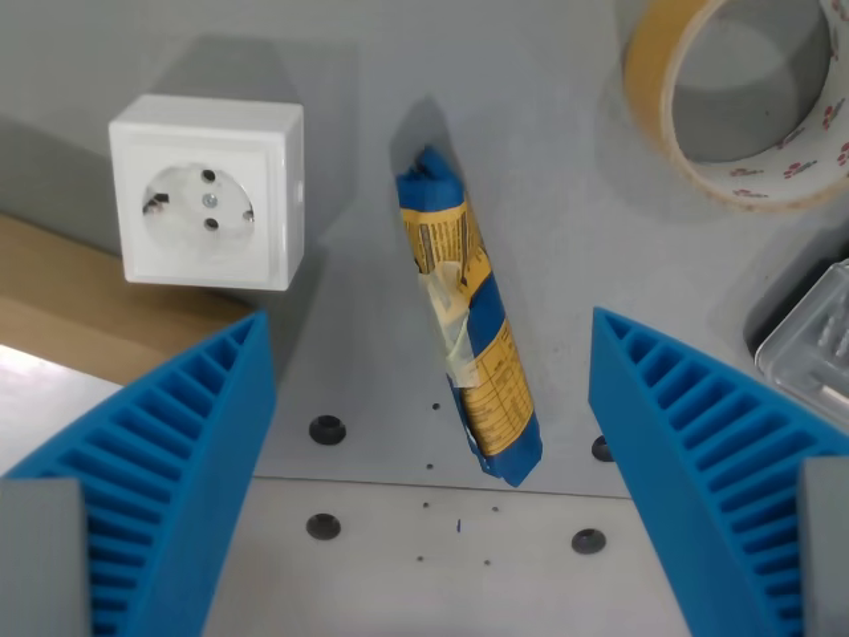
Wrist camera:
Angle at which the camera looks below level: 64 deg
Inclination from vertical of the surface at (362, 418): 90 deg
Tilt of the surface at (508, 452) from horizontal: 27 deg
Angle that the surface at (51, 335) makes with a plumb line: 83 deg
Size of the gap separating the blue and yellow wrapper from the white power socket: 0.04 m
